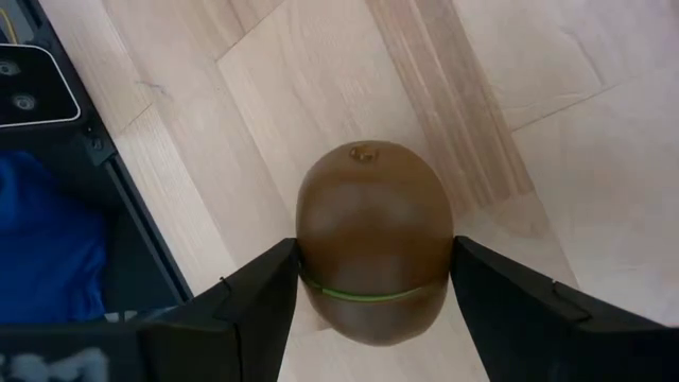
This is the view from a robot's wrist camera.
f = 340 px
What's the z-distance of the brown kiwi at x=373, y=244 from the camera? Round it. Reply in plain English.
From the lens, the brown kiwi at x=373, y=244 is about 0.10 meters away.
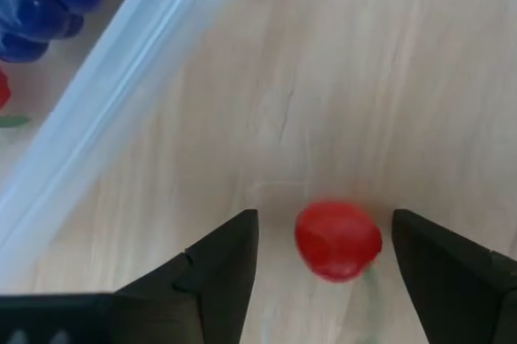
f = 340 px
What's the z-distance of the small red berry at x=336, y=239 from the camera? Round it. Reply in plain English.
From the lens, the small red berry at x=336, y=239 is about 0.10 meters away.
